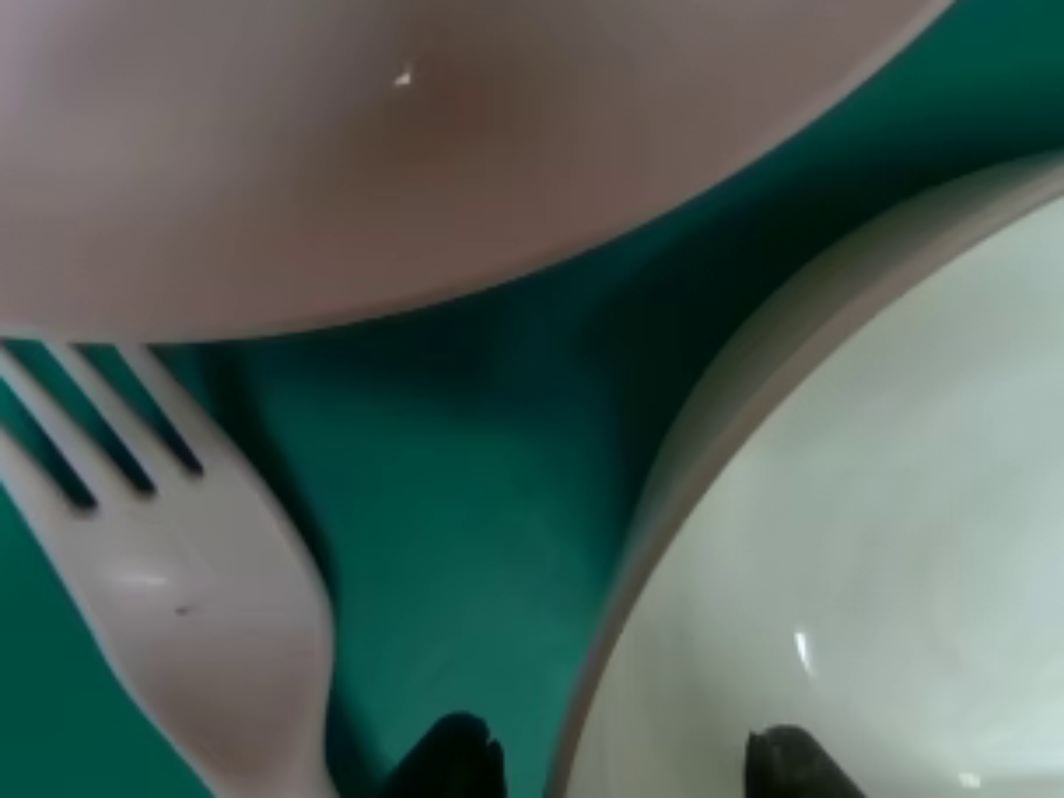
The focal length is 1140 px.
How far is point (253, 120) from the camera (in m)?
0.107
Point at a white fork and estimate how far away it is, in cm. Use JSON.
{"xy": [190, 579], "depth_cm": 11.9}
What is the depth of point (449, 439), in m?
0.123
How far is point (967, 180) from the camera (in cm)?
11.6
